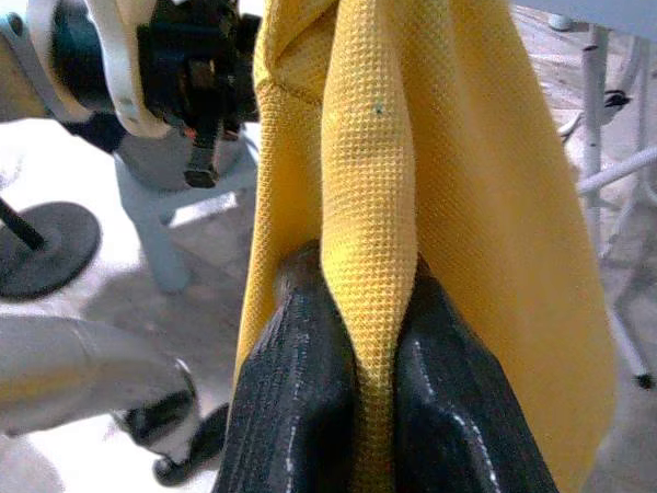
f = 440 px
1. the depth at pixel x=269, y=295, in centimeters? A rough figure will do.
about 10cm
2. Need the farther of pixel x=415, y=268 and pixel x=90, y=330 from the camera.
pixel x=90, y=330
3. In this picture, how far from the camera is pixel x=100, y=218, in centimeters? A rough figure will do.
about 113cm
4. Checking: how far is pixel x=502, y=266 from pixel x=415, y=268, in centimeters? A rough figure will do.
about 4cm
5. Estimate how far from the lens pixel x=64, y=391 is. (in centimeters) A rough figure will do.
about 36cm
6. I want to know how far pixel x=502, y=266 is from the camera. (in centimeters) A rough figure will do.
about 10cm
